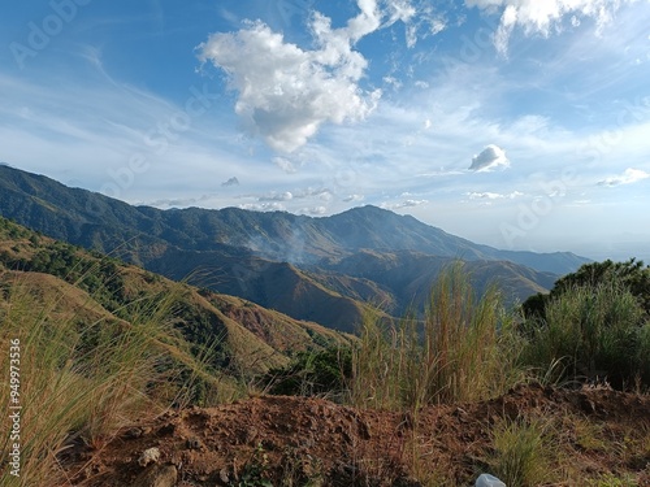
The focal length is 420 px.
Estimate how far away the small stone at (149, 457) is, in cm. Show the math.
Edges: (137, 461), (160, 452)
Actual size: about 11.7 cm
Apparent size = sqrt((160 - 137)^2 + (461 - 452)^2) = 25 px
Distance from the camera = focal length * actual size / apparent size = 420 * 11.7 / 25 = 196.6 cm
